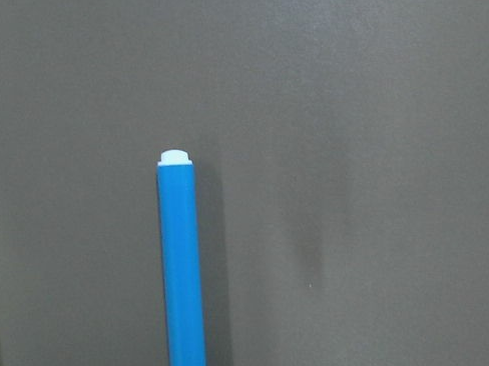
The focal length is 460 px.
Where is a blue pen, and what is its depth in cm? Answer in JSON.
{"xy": [178, 222], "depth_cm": 19.2}
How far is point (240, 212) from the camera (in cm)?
20.5
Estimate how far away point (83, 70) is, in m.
0.21
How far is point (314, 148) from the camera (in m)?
0.20
